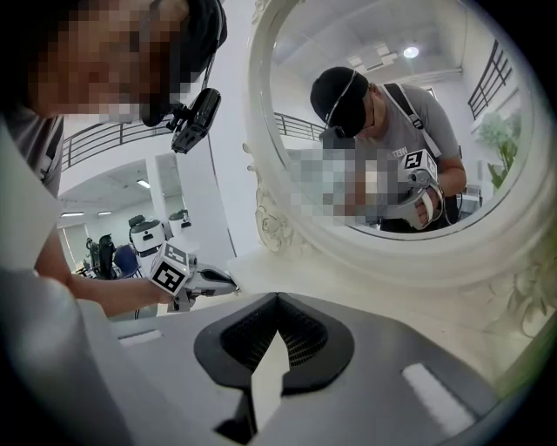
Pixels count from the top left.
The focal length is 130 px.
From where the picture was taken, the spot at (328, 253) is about 222 millimeters away.
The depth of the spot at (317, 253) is 252 millimeters.
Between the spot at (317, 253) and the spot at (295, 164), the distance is 180 millimeters.
